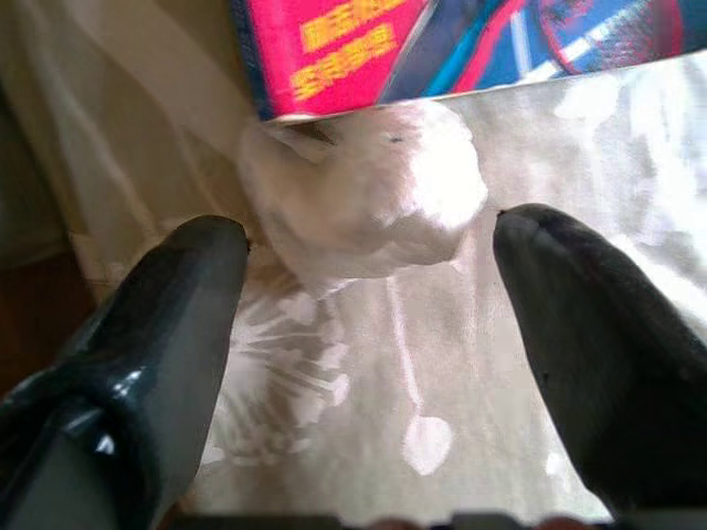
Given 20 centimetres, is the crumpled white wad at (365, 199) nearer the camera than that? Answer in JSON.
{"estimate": true}

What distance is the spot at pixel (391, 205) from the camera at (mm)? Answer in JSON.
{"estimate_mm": 90}

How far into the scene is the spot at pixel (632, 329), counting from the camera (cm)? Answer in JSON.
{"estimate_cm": 6.0}

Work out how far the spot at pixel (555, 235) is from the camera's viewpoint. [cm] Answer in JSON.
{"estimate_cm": 7.8}

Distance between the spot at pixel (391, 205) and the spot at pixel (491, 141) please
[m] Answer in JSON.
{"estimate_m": 0.060}

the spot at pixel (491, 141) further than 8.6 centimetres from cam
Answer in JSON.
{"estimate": true}

